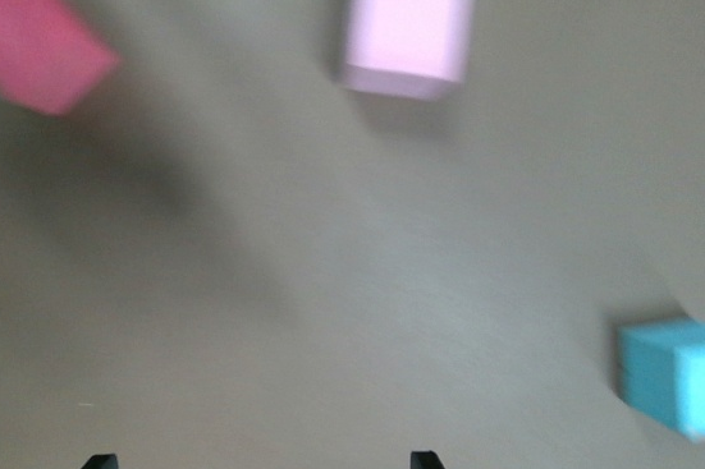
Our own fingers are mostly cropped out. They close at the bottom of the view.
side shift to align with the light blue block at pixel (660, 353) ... right: 27 centimetres
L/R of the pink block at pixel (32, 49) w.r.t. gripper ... left
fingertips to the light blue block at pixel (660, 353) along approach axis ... 18 centimetres
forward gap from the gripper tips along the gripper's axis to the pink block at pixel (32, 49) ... 15 centimetres
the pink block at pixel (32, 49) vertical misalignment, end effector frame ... up: 18 centimetres
